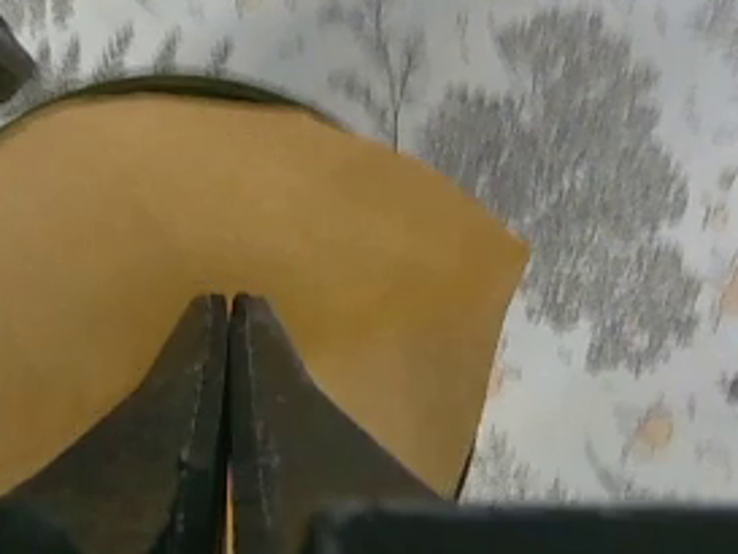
how far is point x=95, y=22 from point x=728, y=258 in real life
I need it in m. Number only.
=> 0.243
Estimate depth: point x=290, y=52. I need it in m. Number only.
=> 0.382
What's the distance from my viewpoint to point x=612, y=214 (m)? Number only.
=> 0.388
Depth check: which is nearer the camera, point x=728, y=258 or point x=95, y=293?
=> point x=95, y=293
Please tell me whether point x=95, y=22 or point x=90, y=128 is farther from the camera.
=> point x=95, y=22
